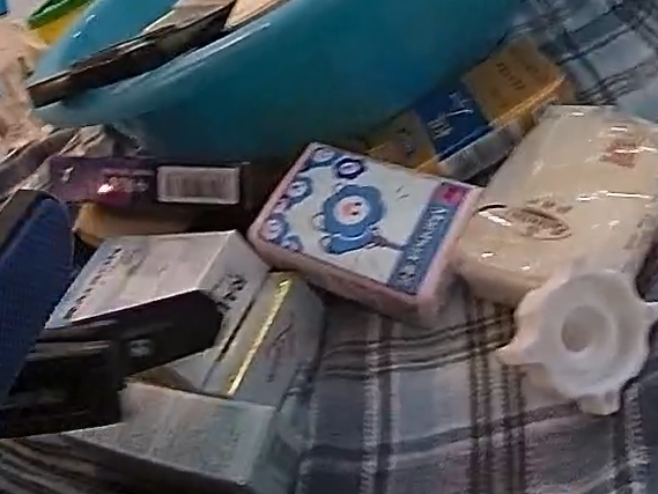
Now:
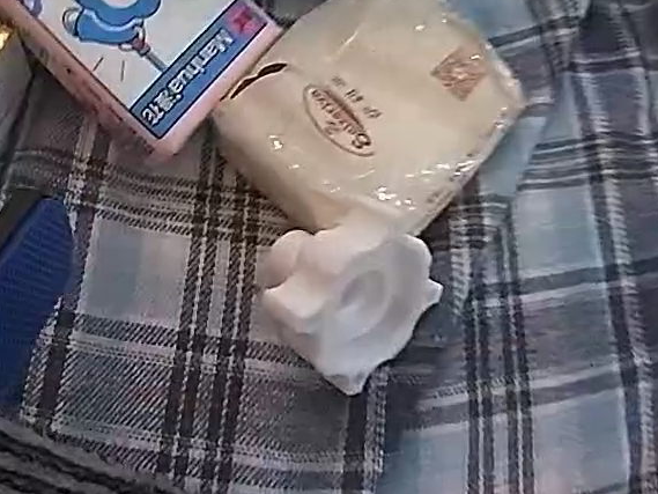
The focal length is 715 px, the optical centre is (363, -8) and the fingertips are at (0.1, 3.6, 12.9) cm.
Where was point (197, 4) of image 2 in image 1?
[411, 197]
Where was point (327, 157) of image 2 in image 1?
[536, 251]
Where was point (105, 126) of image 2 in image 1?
[384, 311]
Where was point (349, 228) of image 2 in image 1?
[549, 283]
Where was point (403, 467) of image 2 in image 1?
out of view
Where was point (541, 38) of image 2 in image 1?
out of view
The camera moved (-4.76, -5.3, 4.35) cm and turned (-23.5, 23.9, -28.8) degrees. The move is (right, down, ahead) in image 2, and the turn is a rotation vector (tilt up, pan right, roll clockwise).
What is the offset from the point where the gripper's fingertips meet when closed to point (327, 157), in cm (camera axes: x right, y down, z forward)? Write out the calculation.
In image 1: (536, 251)
Lens distortion: too large to triangulate
Estimated depth ≈ 17.0 cm
Right of the camera = (x - centre x) * depth / focal length = (327 - 363) * 17.0 / 715 = -0.9 cm
Down from the camera = (y - centre y) * depth / focal length = (157 - (-8)) * 17.0 / 715 = 3.9 cm
From the fingertips = (right, down, depth) - fingertips = (-0.9, 3.9, 17.0) - (0.1, 3.6, 12.9) = (-1.0, 0.3, 4.1) cm
Would closing now pinch that exact spot? no
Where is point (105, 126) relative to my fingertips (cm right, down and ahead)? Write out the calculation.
In image 1: (384, 311)
Lens distortion: too large to triangulate
Estimated depth ≈ 17.8 cm
Right of the camera ≈ -6.8 cm
Down from the camera ≈ 3.6 cm
From the fingertips = (right, down, depth) - fingertips = (-6.8, 3.6, 17.8) - (0.1, 3.6, 12.9) = (-6.9, 0.0, 4.9) cm
Would closing now pinch that exact spot? no
